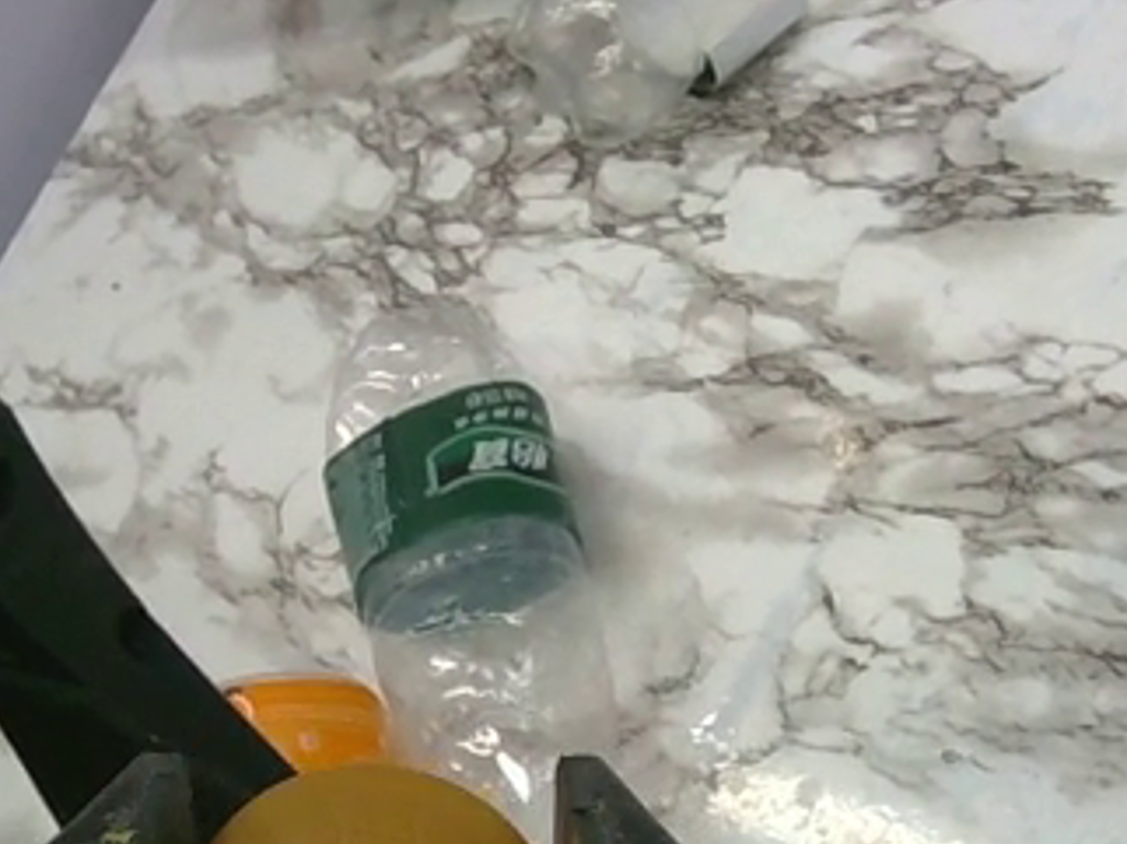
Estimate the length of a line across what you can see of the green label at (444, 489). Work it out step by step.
Real size ≈ 7.2 cm
Edges: (341, 534), (556, 441)
Size in the image = √((556 - 341)² + (534 - 441)²) = 234 px
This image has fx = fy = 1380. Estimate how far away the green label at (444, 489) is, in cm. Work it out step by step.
Depth = focal length × real size / size in the image = 1380 × 7.2 / 234 = 42.5 cm
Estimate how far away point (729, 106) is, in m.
0.48
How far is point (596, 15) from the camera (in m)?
0.45
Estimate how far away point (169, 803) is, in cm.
13.2
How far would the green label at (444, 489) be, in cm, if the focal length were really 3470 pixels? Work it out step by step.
Depth = focal length × real size / size in the image = 3470 × 7.2 / 234 = 106.8 cm
